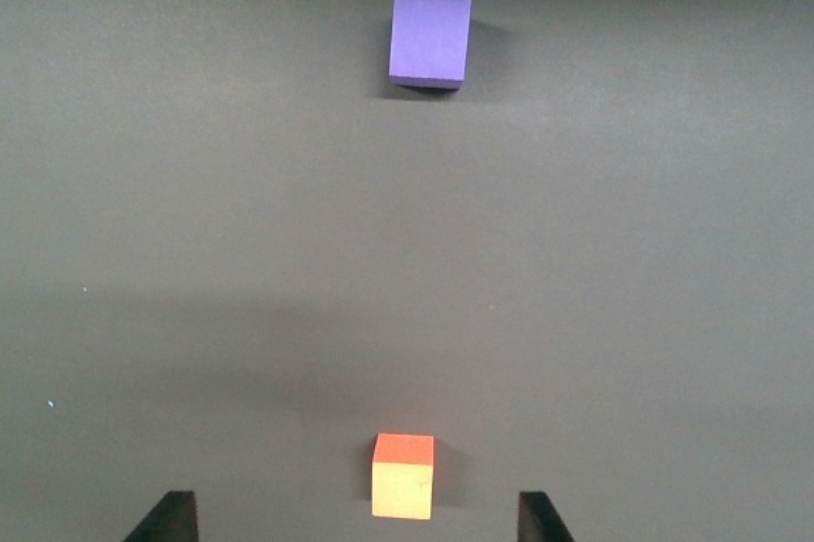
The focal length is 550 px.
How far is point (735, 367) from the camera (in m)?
0.537
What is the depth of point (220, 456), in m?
0.622
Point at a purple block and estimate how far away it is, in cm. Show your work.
Location: (428, 57)
Endpoints: (391, 39), (466, 44)
Size in the image = √((466 - 391)² + (44 - 39)²) = 75 px
True size ≈ 5.9 cm
Depth = focal length × true size / size in the image = 550 × 5.9 / 75 = 43.3 cm
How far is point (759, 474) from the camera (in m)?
0.566
